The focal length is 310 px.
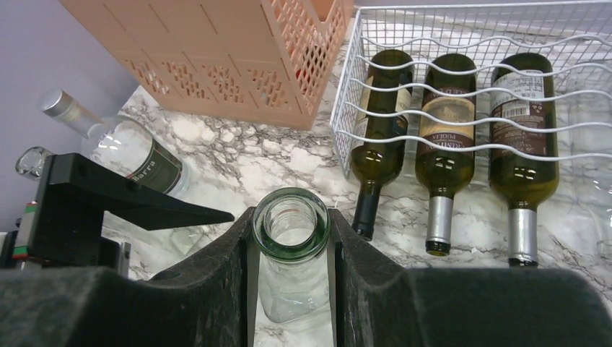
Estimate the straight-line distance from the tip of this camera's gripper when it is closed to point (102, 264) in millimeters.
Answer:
178

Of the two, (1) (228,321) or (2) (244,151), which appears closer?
(1) (228,321)

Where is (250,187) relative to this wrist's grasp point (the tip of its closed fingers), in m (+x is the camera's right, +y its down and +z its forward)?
(-0.089, 0.001, 0.370)

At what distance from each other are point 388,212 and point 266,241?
0.360 m

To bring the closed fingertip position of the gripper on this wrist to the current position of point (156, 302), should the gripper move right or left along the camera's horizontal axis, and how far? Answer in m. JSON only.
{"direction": "left", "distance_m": 0.017}

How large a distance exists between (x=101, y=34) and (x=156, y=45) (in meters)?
0.096

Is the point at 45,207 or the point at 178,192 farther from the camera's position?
the point at 178,192

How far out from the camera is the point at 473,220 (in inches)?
16.56

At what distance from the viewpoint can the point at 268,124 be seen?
0.568 metres

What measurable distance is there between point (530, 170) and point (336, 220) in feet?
1.138

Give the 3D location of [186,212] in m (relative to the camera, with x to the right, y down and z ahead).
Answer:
(-0.090, 0.028, 0.232)

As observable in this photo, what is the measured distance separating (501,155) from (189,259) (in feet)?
1.348

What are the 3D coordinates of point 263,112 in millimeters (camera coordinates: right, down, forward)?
(-75, -108, 535)

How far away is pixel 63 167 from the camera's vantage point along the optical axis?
7.11 inches

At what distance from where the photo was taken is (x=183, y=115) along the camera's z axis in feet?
2.063

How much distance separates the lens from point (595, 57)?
0.488m

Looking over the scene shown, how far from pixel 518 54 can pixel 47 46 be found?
2.585 feet

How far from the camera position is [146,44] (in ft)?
1.523

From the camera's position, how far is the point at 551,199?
1.347 ft

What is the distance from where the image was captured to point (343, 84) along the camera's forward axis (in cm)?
39.2

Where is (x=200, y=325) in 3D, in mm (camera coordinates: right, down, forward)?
(-21, 29, 61)

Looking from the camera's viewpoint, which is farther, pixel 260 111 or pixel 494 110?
pixel 260 111

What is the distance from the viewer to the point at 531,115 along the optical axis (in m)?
0.383

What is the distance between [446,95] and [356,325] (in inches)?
16.49

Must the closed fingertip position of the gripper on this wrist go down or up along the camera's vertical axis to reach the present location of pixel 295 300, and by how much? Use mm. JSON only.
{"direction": "down", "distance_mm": 149}

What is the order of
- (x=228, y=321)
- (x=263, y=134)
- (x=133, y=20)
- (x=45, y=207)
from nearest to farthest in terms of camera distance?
(x=228, y=321)
(x=45, y=207)
(x=133, y=20)
(x=263, y=134)

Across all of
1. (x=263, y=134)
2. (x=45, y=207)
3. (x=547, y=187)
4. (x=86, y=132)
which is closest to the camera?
(x=45, y=207)
